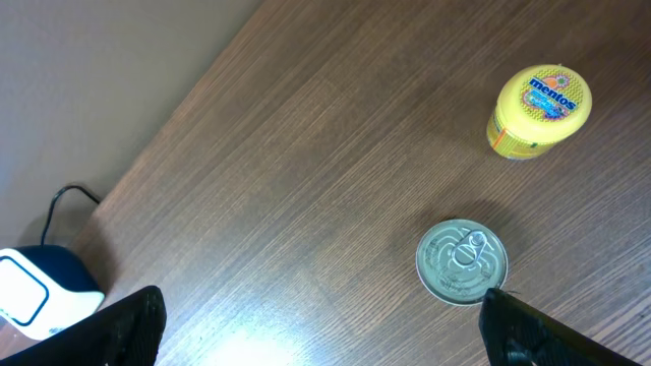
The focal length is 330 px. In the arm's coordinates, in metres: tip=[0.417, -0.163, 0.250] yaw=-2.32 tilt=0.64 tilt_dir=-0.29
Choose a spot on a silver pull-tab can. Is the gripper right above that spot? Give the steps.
Silver pull-tab can: pixel (463, 261)
Spot straight below the gripper: (403, 249)
Offset right in the picture ≈ 0.055 m
Offset up in the picture ≈ -0.008 m
Picture right, in the arm's axes = (cos(yaw), sin(yaw)) = (cos(-2.32), sin(-2.32)) = (-0.681, -0.732)
Picture up, in the arm's axes = (-sin(yaw), cos(yaw)) = (0.732, -0.681)
Move = offset right × picture right + offset up × picture up = 0.055 × (-0.681, -0.732) + (-0.008) × (0.732, -0.681) = (-0.043, -0.035) m
New position = tip + move = (0.417, -0.163) + (-0.043, -0.035) = (0.374, -0.198) m
Length of the move = √((-0.043)² + (-0.035)²) = 0.055 m
Lined up (within 0.02 m)? 0.055 ≥ 0.02, so no
